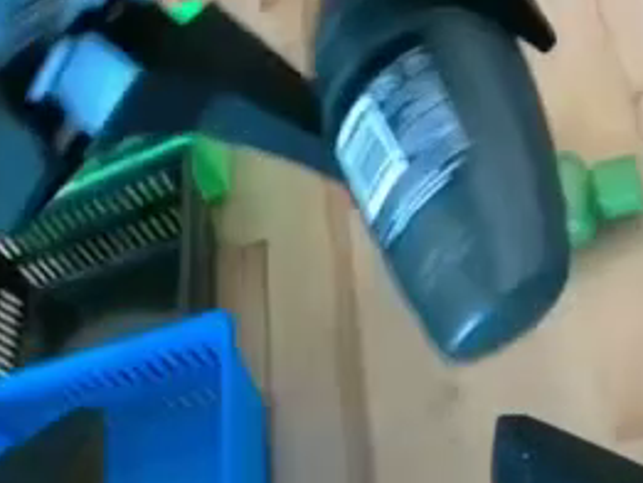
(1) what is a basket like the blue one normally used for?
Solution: holding or storing things
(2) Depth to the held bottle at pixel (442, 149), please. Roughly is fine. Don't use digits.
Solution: One hundred sixty-three millimetres.
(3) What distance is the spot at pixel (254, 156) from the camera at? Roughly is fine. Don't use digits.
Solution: Four hundred fifty-nine millimetres.
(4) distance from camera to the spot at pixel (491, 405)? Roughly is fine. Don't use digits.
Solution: Three hundred seventeen millimetres.
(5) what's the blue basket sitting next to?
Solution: the blue basket is next to a black basket.
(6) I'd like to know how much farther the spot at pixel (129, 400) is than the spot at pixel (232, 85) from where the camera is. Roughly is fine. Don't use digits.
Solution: One hundred fifty-nine millimetres.
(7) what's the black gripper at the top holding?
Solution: a dark bottle with a label
